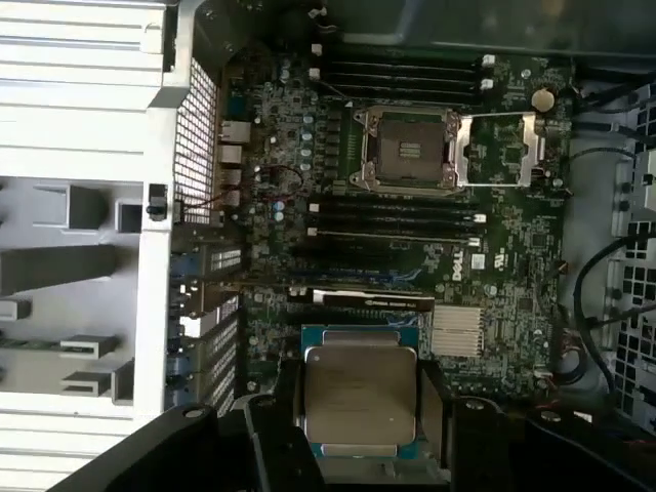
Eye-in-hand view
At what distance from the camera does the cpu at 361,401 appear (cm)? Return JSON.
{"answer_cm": 15.5}

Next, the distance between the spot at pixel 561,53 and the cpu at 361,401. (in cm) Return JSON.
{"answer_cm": 35.6}

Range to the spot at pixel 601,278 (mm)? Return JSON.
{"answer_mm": 379}

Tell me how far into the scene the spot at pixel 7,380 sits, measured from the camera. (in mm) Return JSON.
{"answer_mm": 389}

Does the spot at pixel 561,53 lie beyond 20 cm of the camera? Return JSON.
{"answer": true}

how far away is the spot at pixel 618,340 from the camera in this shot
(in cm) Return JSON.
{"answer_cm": 37.0}

